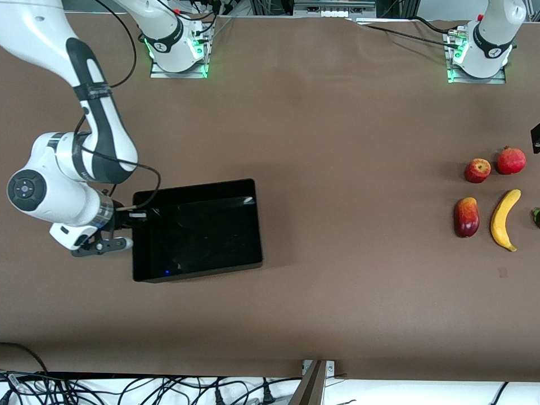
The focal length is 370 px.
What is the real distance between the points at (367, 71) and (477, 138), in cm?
43.2
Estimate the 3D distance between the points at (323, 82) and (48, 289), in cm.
103.0
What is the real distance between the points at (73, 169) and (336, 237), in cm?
65.9
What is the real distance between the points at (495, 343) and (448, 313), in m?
0.140
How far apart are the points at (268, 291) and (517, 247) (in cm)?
72.4
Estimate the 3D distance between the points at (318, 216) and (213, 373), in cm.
50.9
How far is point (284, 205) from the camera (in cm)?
111.0
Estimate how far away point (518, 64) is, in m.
1.263
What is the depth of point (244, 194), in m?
1.106
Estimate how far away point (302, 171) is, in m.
1.147
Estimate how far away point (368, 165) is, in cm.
114.9
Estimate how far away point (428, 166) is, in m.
1.151
